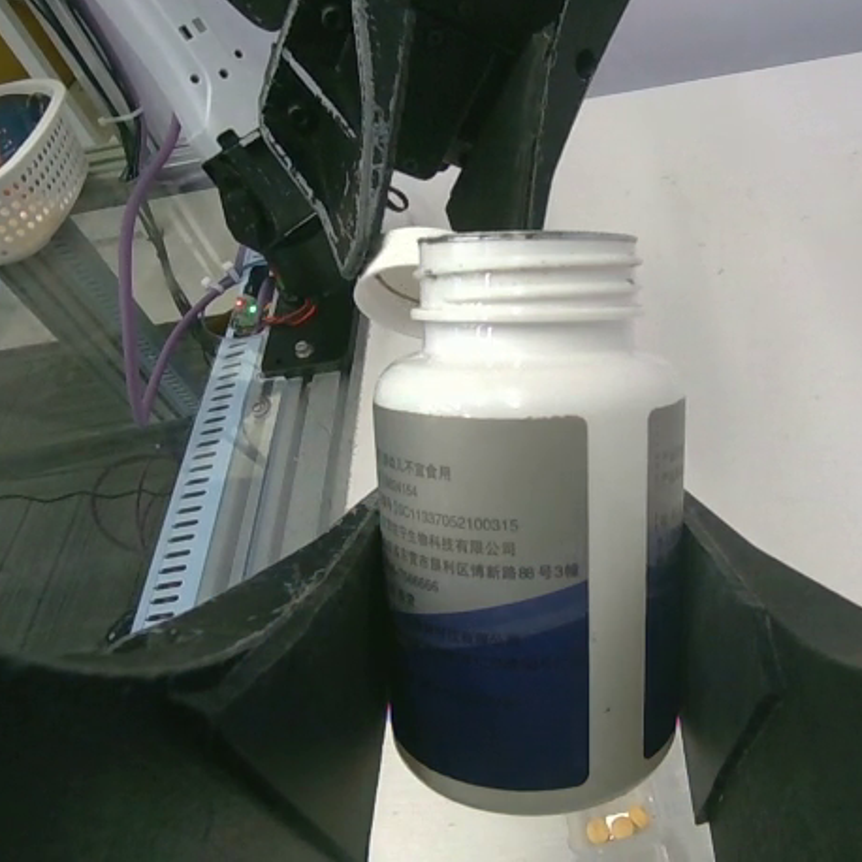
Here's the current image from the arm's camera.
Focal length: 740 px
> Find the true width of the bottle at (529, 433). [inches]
1.8 in.
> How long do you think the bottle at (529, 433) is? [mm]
84 mm.
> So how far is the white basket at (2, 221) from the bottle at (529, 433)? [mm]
794 mm.
